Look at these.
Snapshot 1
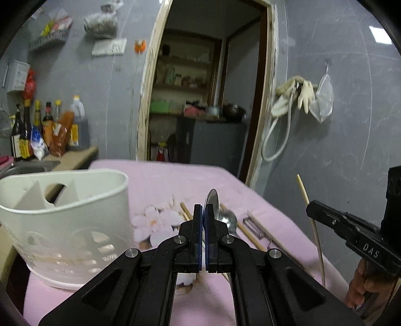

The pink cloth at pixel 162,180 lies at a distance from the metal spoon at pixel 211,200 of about 29 cm.
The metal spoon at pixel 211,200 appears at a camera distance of 13 cm.
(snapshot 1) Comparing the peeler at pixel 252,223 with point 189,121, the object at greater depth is point 189,121.
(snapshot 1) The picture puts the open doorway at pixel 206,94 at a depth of 194 cm.
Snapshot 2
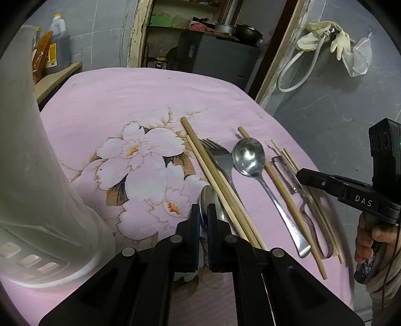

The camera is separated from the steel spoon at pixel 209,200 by 13 cm.
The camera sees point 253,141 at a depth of 17 cm.
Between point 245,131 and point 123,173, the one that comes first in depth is point 123,173.
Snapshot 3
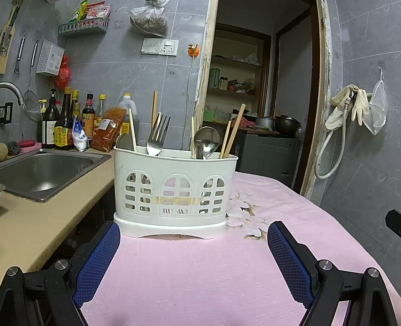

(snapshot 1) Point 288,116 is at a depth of 72 cm.
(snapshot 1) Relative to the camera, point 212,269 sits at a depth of 7 cm.
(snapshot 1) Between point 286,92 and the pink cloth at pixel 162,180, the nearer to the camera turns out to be the pink cloth at pixel 162,180.
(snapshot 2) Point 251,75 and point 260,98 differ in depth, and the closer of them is point 260,98.
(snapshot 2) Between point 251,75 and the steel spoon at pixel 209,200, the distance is 122 cm.
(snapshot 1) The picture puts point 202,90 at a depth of 192 cm.
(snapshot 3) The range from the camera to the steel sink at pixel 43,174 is 59 cm.
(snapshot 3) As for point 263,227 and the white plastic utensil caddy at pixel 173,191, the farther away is point 263,227.
